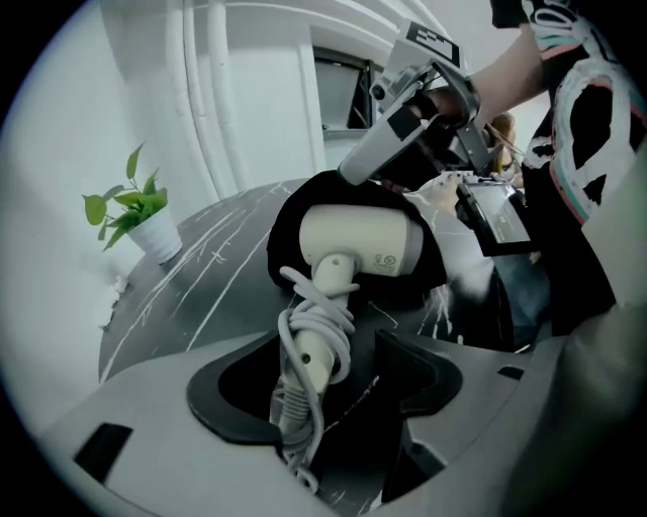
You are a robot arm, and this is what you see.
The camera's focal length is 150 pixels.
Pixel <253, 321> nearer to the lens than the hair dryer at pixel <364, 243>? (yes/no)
No.
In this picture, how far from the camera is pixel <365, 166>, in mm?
Close to 107 mm.
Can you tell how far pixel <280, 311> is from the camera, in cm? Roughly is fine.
Estimated at 15 cm.
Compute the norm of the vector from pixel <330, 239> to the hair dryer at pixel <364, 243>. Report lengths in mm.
Around 28 mm.
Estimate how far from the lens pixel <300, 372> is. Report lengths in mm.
It's 67 mm away.
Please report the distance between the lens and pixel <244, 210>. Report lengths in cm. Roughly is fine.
I'd estimate 38 cm.
